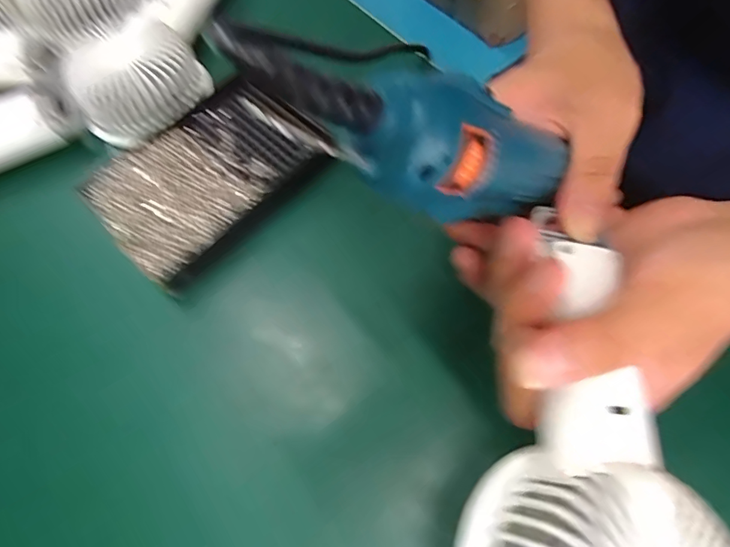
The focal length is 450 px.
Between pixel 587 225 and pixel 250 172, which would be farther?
pixel 250 172

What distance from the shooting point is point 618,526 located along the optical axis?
0.138m

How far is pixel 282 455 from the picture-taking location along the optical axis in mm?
536

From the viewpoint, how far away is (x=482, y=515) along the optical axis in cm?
16.1

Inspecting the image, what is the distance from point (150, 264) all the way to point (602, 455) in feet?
0.769

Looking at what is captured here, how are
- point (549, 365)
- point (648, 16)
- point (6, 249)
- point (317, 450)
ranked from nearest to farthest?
point (549, 365) → point (648, 16) → point (6, 249) → point (317, 450)

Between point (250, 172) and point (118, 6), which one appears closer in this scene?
point (250, 172)

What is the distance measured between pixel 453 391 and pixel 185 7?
0.330 metres

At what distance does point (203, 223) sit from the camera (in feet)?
0.869

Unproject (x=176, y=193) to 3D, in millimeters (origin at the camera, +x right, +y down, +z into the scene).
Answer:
(-113, -48, 271)

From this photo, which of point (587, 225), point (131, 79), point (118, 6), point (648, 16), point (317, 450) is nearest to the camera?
point (587, 225)

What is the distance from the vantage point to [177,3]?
0.331 m

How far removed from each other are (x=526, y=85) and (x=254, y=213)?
16.3cm

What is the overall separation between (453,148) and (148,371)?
492 millimetres

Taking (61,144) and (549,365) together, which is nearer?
(549,365)

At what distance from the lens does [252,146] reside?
295 millimetres

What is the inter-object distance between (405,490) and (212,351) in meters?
0.280

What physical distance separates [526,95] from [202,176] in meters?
0.190

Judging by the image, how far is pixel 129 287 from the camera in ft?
1.649

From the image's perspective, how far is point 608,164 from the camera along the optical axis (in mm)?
192

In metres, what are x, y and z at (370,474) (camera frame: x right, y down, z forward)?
(0.006, 0.234, 0.528)

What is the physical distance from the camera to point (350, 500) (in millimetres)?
507

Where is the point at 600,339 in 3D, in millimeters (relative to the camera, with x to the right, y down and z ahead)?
(79, 22, 153)
